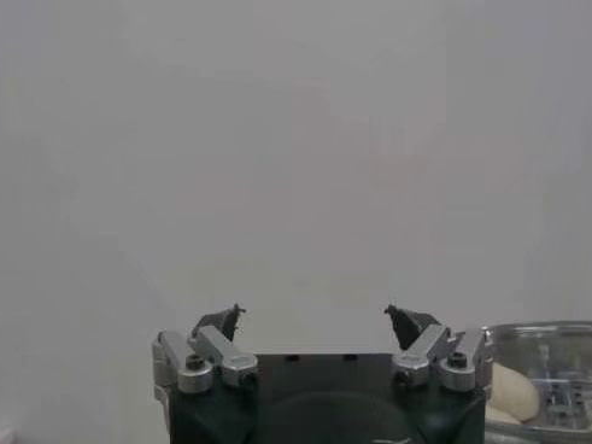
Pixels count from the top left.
the surface at (x=353, y=50) depth - 25.4 in.
distance from the surface at (x=5, y=375) to the surface at (x=353, y=50) - 30.8 in.
real distance the surface at (x=76, y=379) to the surface at (x=34, y=198) - 12.0 in.
the surface at (x=187, y=239) → the surface at (x=535, y=69) length - 25.9 in.
estimated depth of the surface at (x=34, y=198) - 25.1 in.
the surface at (x=76, y=379) z-depth - 25.6 in.
camera-to-surface at (x=183, y=260) distance - 25.8 in.
